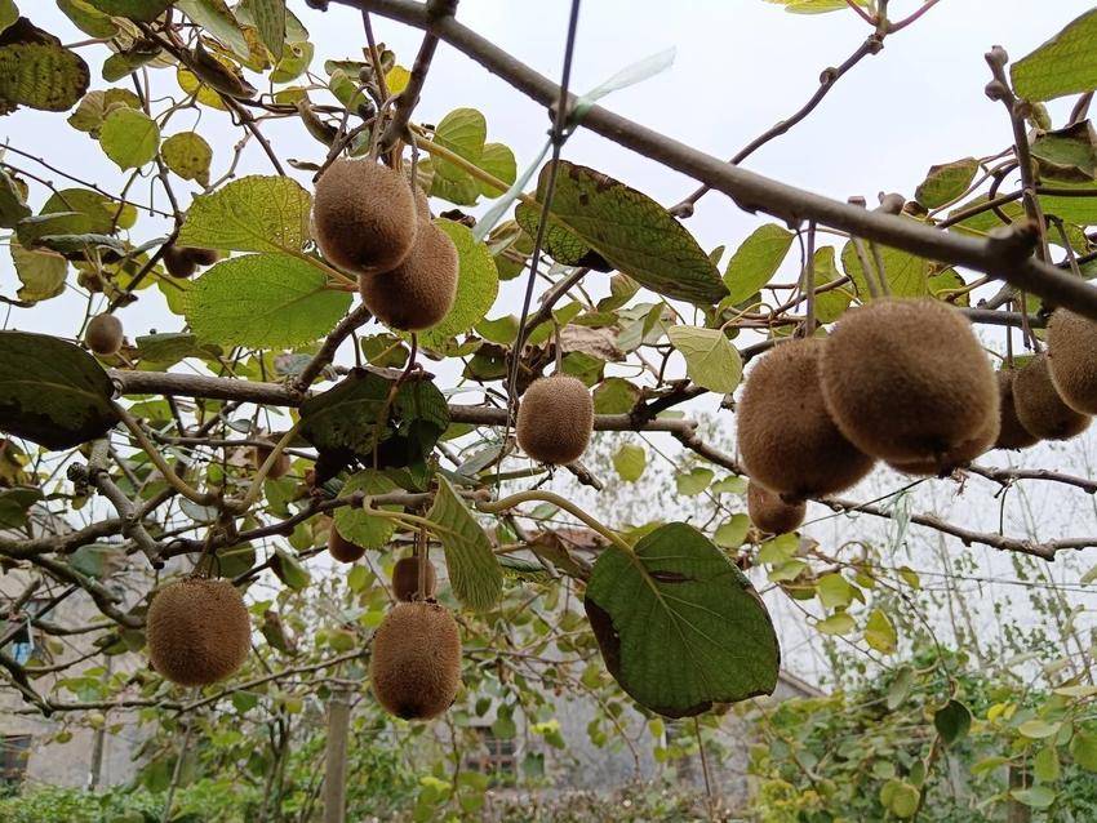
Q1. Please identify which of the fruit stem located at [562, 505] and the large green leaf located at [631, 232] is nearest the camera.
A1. The closer one is the large green leaf.

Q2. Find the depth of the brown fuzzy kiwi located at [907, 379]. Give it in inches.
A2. I'd estimate 14.5 in.

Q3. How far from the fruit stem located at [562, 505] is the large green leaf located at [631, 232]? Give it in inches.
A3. Best guess: 5.6 in.

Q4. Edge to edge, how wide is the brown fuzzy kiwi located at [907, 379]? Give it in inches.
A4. 2.1 in wide.

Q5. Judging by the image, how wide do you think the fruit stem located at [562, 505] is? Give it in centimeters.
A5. I'd estimate 0.4 cm.

